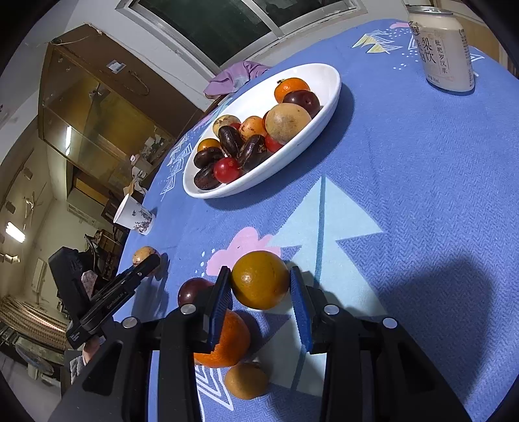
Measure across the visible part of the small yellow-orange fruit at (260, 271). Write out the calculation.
True span ≈ 3.7 cm
Edge pixels: (260, 250), (260, 309)
Span in pixels = 309 − 250 = 59 px
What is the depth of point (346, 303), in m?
0.104
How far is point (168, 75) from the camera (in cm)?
105.5
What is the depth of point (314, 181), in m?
0.165
